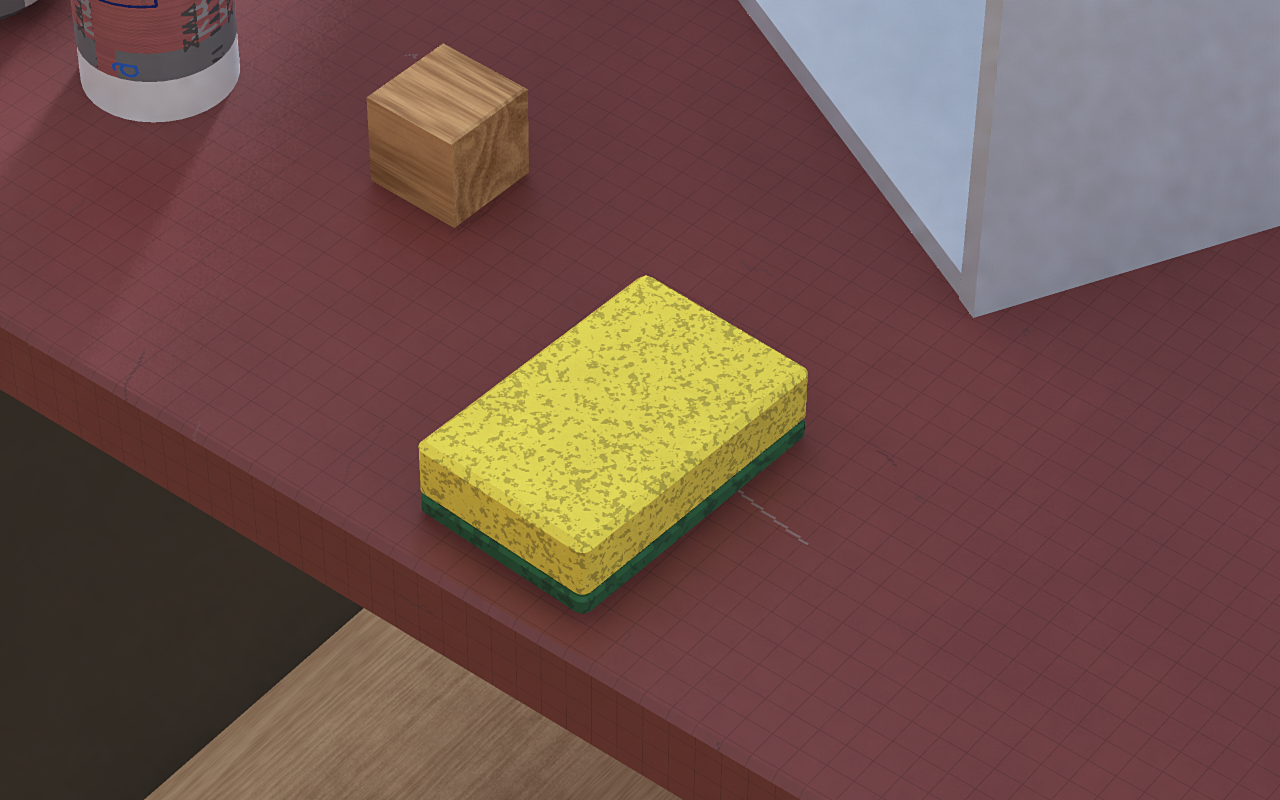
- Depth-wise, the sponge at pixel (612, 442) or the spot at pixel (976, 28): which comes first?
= sponge at pixel (612, 442)
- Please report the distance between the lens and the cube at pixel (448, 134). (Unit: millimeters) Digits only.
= 1024
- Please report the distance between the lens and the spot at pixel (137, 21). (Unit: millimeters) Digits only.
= 1051
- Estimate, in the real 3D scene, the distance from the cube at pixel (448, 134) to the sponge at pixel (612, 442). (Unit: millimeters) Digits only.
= 123
